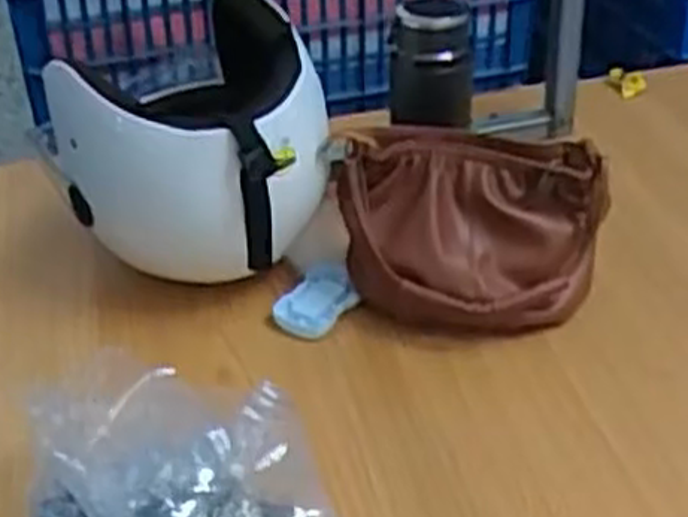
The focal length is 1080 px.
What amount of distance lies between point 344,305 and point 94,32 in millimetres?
760

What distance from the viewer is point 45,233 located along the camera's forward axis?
102.5 cm

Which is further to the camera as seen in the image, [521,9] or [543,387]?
[521,9]

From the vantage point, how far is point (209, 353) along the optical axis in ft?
3.088

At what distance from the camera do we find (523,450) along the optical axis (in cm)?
80.8

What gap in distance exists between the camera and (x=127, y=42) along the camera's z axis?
1.534m

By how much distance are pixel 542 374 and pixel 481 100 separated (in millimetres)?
485

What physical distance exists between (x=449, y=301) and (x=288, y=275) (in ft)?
0.542

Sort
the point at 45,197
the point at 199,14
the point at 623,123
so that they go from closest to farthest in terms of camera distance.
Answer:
1. the point at 45,197
2. the point at 623,123
3. the point at 199,14

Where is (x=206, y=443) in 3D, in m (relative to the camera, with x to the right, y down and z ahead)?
(-0.068, 0.091, 0.529)

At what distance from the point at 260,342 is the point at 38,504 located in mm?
292

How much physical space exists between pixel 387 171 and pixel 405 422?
222 millimetres

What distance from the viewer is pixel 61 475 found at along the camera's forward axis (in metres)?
0.674

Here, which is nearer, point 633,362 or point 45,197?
point 633,362

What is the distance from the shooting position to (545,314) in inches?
36.05

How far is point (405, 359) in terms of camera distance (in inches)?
35.40

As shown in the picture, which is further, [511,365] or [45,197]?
[45,197]

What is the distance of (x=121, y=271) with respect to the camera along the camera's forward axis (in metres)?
0.983

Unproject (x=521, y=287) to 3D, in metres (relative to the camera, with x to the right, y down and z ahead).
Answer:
(0.147, 0.025, 0.925)

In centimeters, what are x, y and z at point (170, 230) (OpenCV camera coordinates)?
(-15.0, -2.4, 93.0)

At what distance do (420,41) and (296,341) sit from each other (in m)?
0.287

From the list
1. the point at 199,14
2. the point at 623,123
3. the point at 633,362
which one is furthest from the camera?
the point at 199,14

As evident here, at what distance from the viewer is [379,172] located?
0.931 m
